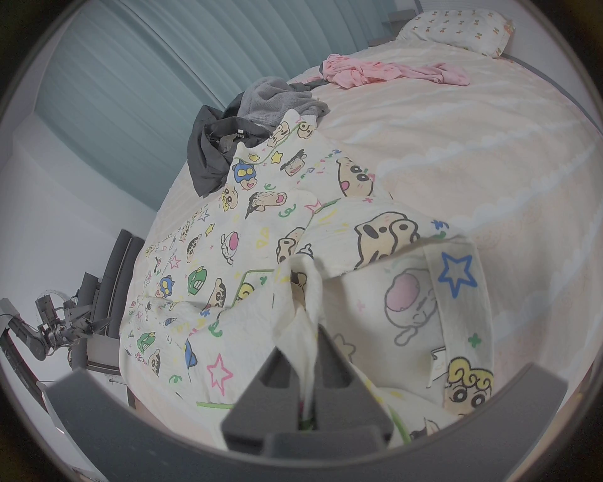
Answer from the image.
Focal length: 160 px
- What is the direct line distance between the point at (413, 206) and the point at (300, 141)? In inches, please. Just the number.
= 7.5
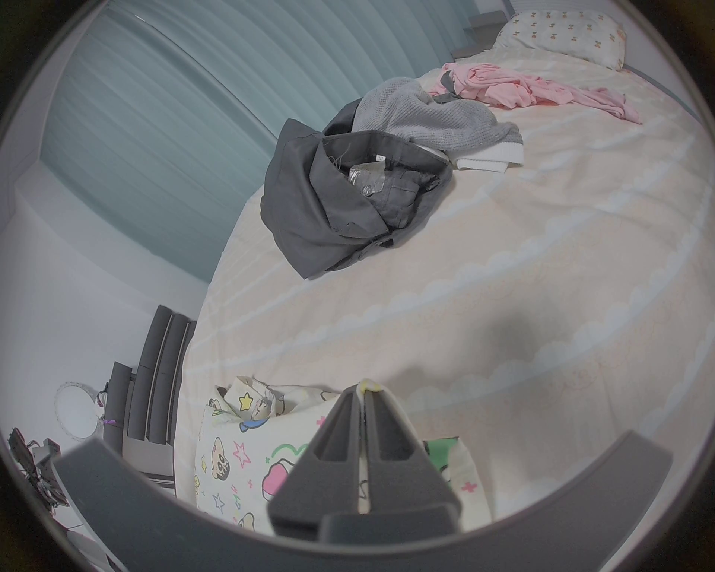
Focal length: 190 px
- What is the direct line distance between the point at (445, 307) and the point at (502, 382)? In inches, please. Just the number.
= 2.5
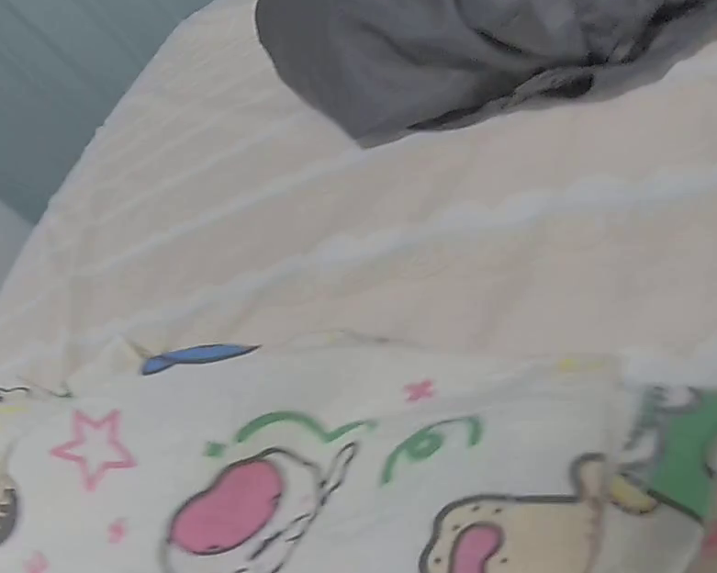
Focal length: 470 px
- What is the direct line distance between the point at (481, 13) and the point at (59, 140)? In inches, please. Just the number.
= 78.8
